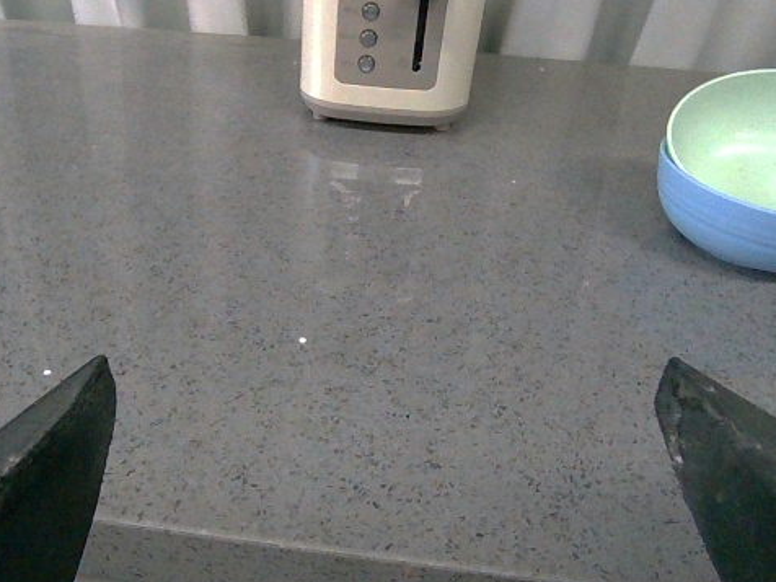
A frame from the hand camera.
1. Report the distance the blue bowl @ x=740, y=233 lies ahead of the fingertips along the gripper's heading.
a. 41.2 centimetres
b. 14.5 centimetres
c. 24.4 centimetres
c
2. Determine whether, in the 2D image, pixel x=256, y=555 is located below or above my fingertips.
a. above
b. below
b
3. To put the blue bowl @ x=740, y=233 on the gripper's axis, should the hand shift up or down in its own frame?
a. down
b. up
a
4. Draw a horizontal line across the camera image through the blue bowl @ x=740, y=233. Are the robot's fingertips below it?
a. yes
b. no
a
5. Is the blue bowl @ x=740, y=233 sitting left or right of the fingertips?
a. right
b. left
a
